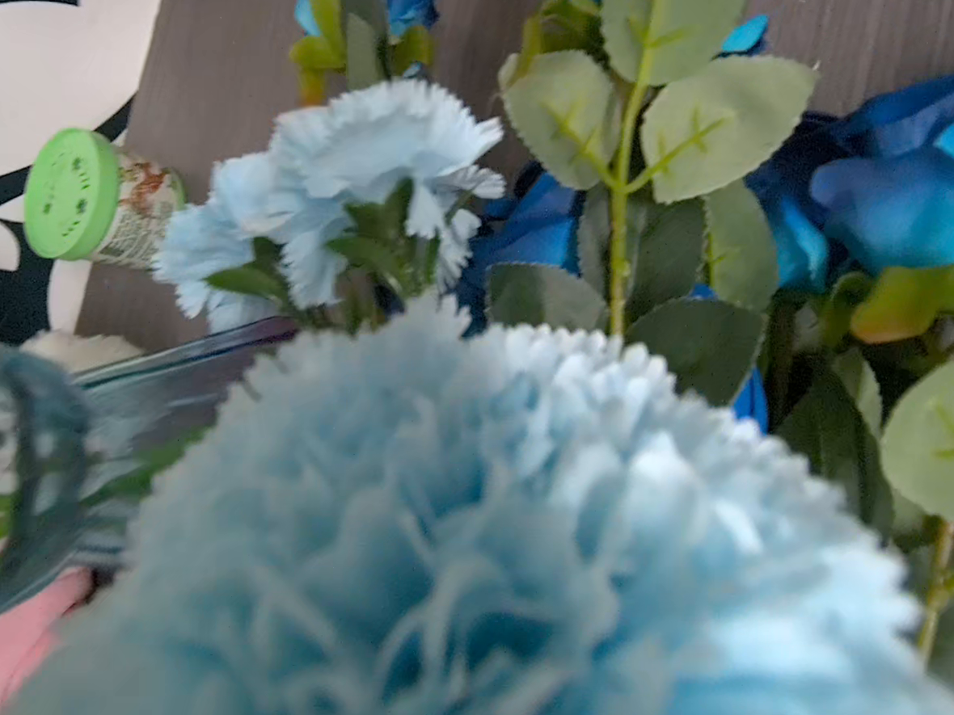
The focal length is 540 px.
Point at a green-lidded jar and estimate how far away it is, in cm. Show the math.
Pixel: (102, 198)
Endpoints: (69, 259), (126, 151)
Apparent size = sqrt((126 - 69)**2 + (259 - 151)**2) = 122 px
Actual size ~ 6.2 cm
Depth = focal length * actual size / apparent size = 540 * 6.2 / 122 = 27.4 cm
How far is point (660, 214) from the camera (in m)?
0.142
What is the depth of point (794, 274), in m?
0.136
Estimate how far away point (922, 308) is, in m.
0.108
